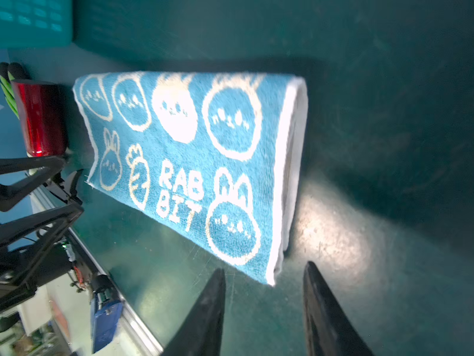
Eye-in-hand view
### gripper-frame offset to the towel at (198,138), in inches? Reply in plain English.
You'd move 1.6 inches left, 1.5 inches up and 3.1 inches forward.

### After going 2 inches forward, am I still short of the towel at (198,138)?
Yes.

